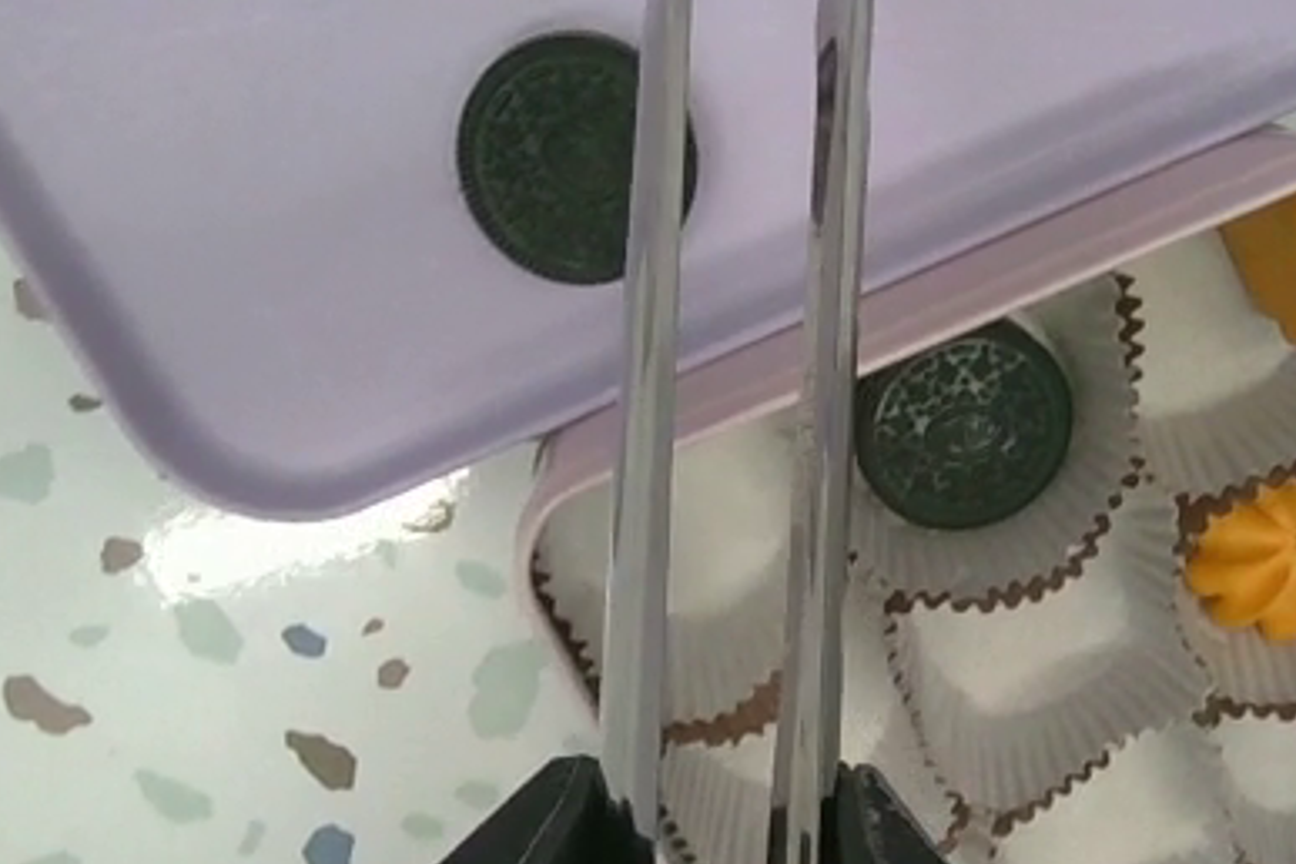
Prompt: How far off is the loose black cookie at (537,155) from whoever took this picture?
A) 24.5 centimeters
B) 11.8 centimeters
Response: A) 24.5 centimeters

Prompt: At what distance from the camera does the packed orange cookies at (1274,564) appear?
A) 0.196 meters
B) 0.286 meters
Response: B) 0.286 meters

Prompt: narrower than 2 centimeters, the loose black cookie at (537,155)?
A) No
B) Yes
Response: A) No

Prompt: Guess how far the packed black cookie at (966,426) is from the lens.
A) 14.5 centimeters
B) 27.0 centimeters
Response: B) 27.0 centimeters

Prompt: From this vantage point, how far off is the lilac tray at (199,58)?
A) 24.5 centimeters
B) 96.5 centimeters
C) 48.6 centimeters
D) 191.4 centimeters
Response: A) 24.5 centimeters

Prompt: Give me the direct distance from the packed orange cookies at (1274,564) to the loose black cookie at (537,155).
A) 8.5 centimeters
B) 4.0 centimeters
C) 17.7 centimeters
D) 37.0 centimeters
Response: C) 17.7 centimeters

